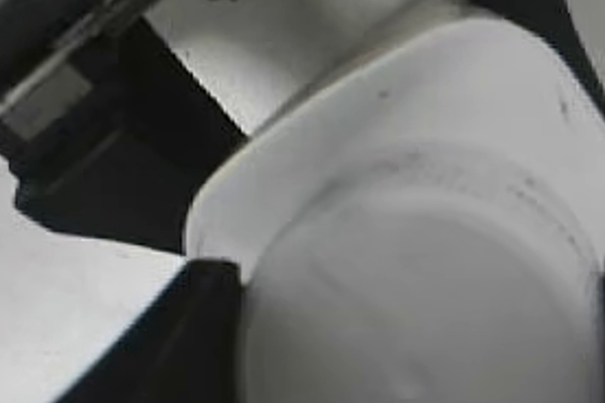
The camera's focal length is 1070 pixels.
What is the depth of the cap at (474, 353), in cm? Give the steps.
True size ≈ 3.5 cm
Edge pixels: (240, 353), (603, 353)
Size in pixels = 603 - 240 = 363 px
Distance from the camera = focal length * true size / size in pixels = 1070 * 3.5 / 363 = 10.3 cm
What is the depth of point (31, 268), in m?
0.242
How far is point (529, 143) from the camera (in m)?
0.125
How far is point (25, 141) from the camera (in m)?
0.160
